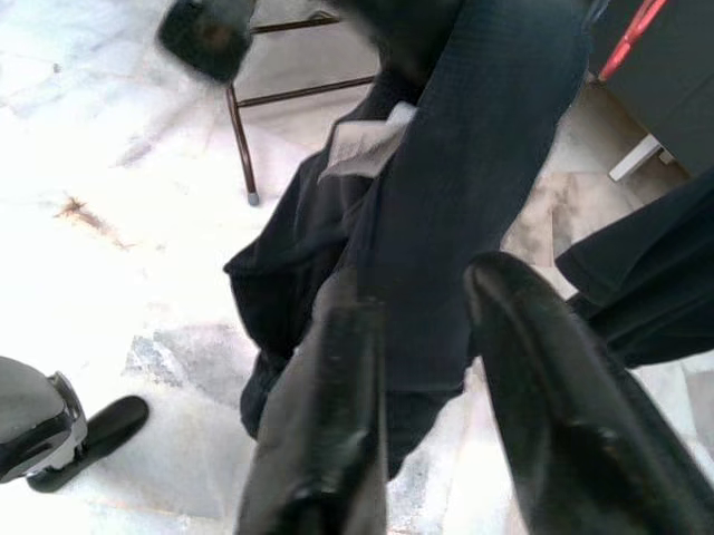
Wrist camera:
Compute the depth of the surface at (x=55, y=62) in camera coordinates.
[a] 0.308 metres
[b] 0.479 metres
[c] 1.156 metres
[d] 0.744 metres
[c] 1.156 metres
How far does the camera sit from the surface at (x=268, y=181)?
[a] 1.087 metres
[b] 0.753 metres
[a] 1.087 metres
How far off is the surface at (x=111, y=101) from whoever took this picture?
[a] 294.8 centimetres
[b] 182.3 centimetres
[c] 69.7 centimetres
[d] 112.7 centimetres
[d] 112.7 centimetres
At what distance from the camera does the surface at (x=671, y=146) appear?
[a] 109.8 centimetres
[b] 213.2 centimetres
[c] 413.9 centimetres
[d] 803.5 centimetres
[a] 109.8 centimetres
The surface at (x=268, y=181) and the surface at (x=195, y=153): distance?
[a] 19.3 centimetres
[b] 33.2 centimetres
[a] 19.3 centimetres
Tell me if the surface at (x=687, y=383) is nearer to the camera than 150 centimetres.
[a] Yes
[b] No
[a] Yes
